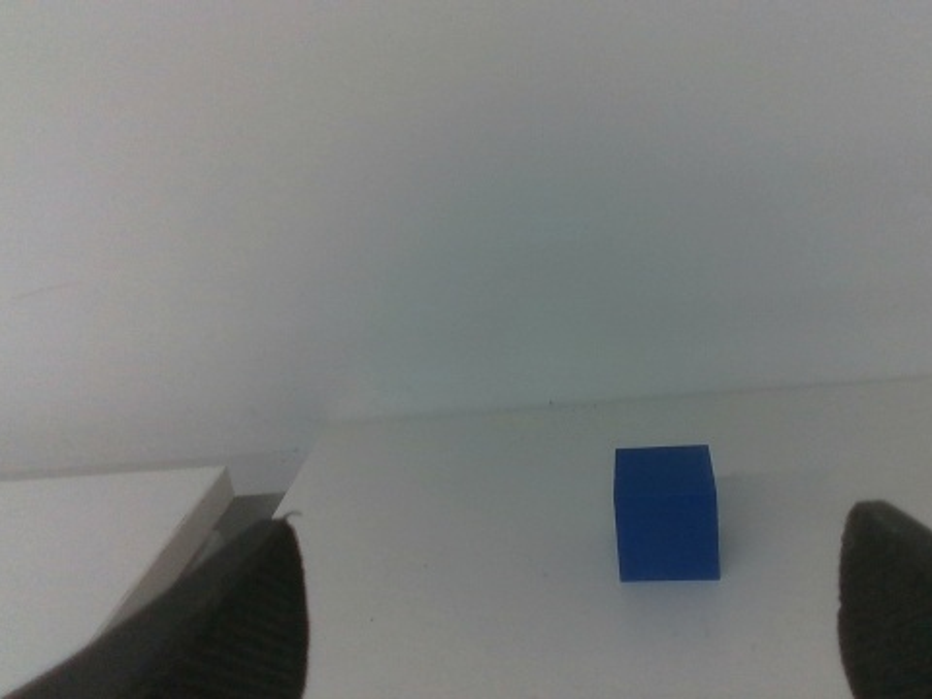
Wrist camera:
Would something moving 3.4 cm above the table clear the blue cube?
no
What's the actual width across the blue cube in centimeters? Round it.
5 cm
